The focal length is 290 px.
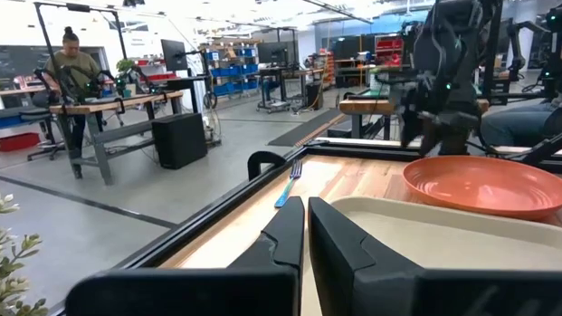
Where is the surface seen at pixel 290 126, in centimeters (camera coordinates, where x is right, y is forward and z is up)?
(16.1, 471.0, 50.6)

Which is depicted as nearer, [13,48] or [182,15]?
[13,48]

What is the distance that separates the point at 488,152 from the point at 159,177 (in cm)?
299.4

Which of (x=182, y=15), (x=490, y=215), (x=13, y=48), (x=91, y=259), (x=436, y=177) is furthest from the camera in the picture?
(x=182, y=15)

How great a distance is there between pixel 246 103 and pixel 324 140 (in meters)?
5.733

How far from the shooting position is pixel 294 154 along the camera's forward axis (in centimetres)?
78.0

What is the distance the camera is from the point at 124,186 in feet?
9.606

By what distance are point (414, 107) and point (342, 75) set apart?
16.547ft

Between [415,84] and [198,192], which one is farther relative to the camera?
[198,192]

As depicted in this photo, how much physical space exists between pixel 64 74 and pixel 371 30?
4555mm

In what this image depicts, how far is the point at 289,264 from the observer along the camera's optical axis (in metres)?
0.060

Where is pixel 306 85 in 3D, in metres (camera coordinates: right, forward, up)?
(0.465, 5.378, 1.324)

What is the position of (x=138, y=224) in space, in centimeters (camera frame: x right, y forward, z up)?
(-106.7, 219.0, -49.4)

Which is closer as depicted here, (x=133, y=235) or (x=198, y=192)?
(x=133, y=235)

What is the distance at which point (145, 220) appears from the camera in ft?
7.357

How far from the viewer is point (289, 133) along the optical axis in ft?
14.175

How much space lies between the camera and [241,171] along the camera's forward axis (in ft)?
10.017

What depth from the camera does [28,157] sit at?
401.0 centimetres

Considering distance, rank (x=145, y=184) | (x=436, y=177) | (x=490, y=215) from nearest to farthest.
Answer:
(x=490, y=215)
(x=436, y=177)
(x=145, y=184)

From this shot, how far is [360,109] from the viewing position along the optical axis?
1.697m

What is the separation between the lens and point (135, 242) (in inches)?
77.38

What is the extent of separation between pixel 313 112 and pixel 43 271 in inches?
170.25

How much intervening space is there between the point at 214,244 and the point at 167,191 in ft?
8.113
